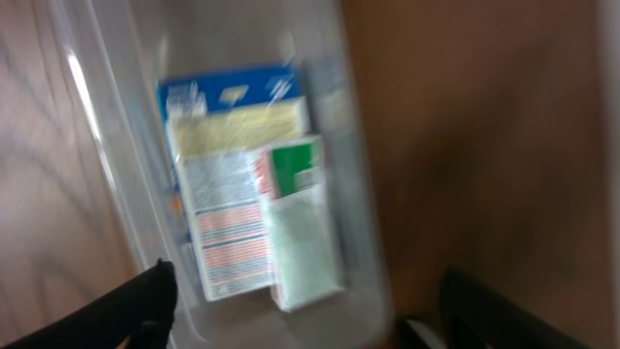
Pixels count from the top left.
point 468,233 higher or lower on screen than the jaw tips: higher
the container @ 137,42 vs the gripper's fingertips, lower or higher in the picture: higher
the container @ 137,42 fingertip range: 237 millimetres
